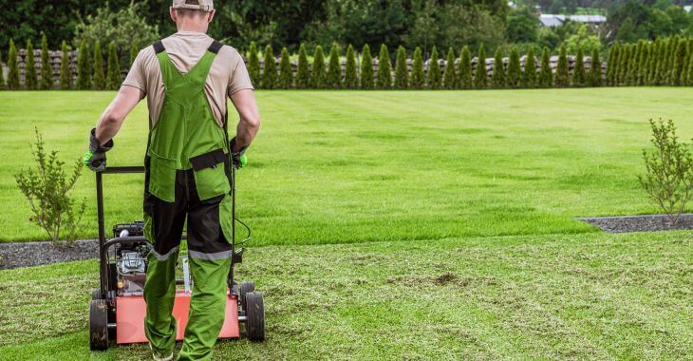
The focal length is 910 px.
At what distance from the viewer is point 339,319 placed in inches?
207

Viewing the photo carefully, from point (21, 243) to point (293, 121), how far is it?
33.9ft

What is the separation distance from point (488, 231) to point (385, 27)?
3851 centimetres

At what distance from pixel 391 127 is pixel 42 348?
1194cm

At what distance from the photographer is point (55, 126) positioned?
16.3 metres

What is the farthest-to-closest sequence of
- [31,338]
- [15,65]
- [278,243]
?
[15,65] > [278,243] > [31,338]

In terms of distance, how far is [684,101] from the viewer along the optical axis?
22.5 m

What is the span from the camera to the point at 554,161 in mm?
12367

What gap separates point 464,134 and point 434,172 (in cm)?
422

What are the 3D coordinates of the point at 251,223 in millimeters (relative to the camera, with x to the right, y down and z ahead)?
(-871, 394, 8320)

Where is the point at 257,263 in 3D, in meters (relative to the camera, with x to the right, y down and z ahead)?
(-0.65, 0.61, 6.69)

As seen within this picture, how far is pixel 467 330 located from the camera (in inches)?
197

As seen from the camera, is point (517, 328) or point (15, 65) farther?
point (15, 65)

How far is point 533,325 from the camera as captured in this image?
511cm

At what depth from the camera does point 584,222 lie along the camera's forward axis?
8297mm

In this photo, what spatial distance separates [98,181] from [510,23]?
69.7 meters

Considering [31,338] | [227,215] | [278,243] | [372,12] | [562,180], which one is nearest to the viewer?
[227,215]

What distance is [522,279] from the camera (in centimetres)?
615

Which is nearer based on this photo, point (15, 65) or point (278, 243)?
point (278, 243)

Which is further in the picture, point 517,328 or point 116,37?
point 116,37

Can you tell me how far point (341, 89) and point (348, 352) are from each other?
26.8 m

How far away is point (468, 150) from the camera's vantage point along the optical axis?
13.6 metres

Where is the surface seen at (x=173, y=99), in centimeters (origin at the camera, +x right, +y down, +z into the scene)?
(-75, -35, 396)
